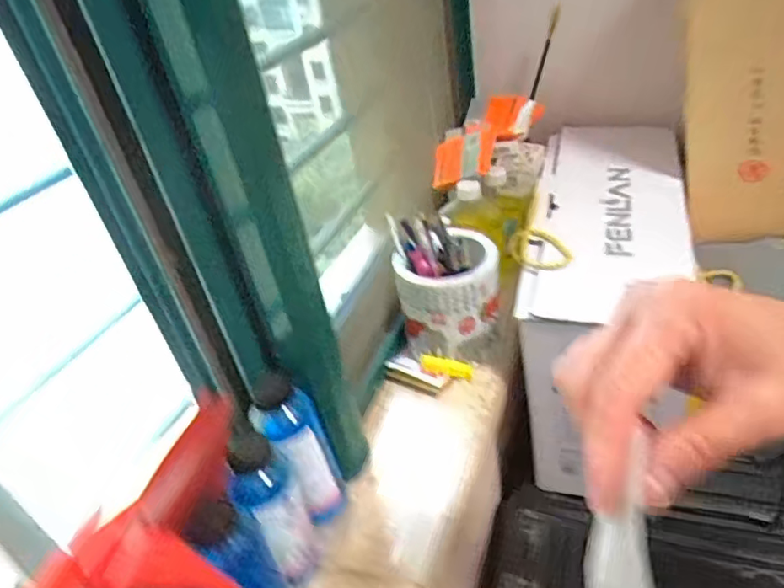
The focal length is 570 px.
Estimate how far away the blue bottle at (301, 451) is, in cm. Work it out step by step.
Edges: (259, 377), (342, 509)
Physical span ~ 12.9 cm
Apparent span = sqrt((342 - 259)**2 + (509 - 377)**2) = 156 px
Distance from the camera = focal length * physical span / apparent span = 570 * 12.9 / 156 = 47.1 cm
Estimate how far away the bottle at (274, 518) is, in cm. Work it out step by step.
Edges: (233, 439), (314, 567)
Physical span ~ 11.6 cm
Apparent span = sqrt((314 - 233)**2 + (567 - 439)**2) = 151 px
Distance from the camera = focal length * physical span / apparent span = 570 * 11.6 / 151 = 43.8 cm
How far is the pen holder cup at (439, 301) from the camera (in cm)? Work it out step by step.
Edges: (449, 227), (449, 357)
Physical span ~ 14.6 cm
Apparent span = 357 - 227 = 130 px
Distance from the camera = focal length * physical span / apparent span = 570 * 14.6 / 130 = 64.0 cm
